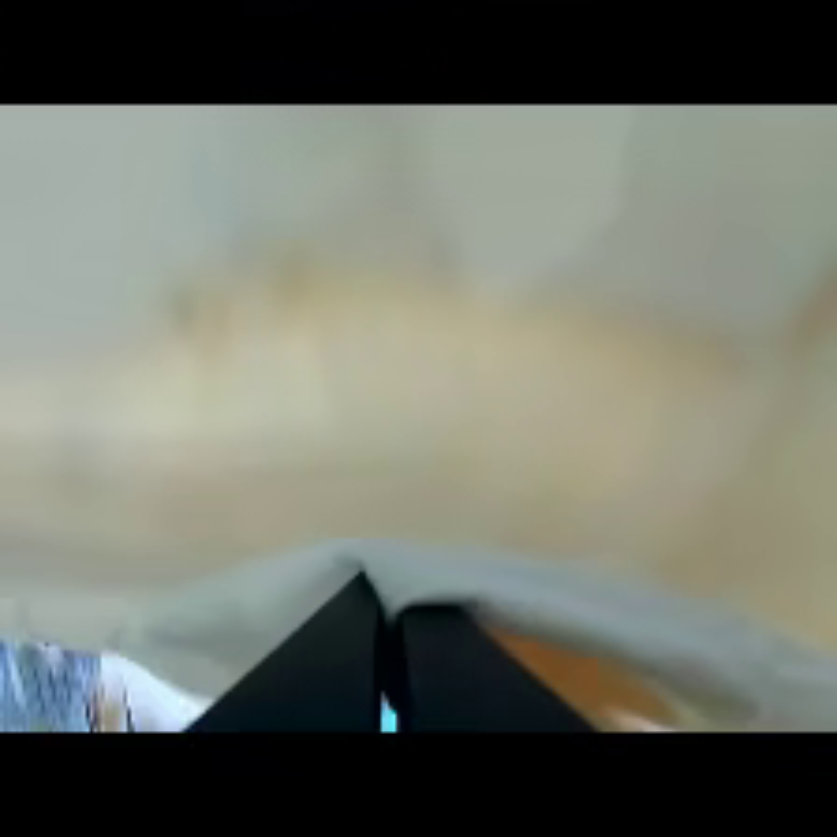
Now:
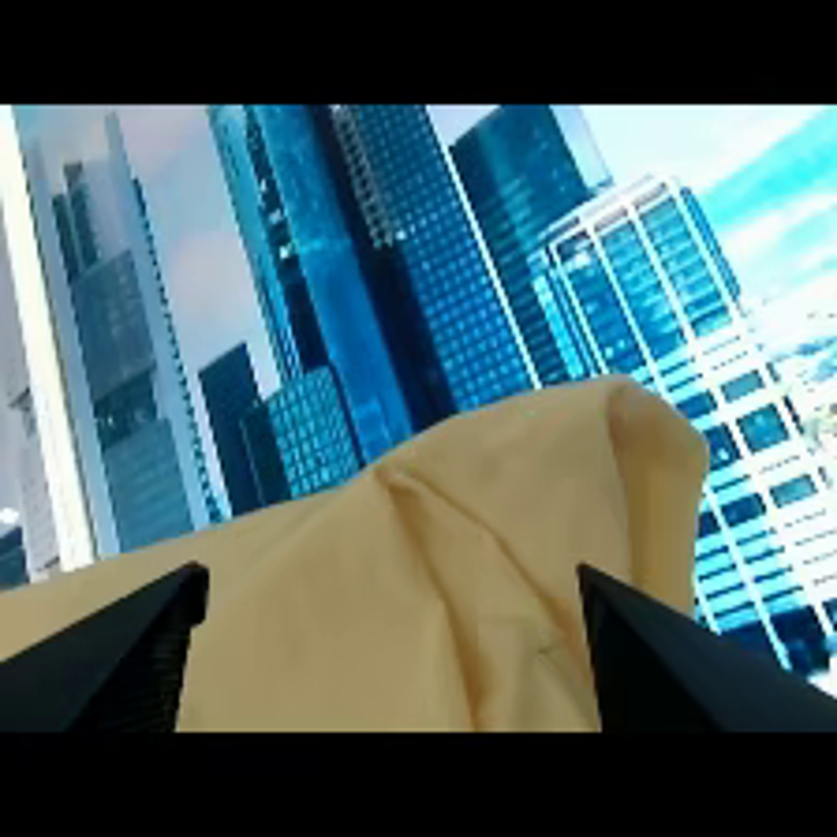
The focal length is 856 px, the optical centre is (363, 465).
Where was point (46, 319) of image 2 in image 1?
out of view
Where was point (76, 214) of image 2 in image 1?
out of view
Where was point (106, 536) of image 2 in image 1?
out of view
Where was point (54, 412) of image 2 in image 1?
out of view
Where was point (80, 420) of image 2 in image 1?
out of view
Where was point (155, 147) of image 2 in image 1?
out of view
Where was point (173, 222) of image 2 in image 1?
out of view
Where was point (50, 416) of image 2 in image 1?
out of view
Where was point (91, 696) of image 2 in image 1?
on the gripper
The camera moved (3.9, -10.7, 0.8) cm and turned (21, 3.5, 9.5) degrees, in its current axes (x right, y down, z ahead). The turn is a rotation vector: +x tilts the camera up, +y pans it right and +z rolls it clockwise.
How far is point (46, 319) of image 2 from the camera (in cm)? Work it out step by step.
In image 1: out of view, so can't triangulate
Depth by eye ≈ 44.2 cm
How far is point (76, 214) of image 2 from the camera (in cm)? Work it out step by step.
In image 1: out of view, so can't triangulate
Depth by eye ≈ 44.7 cm
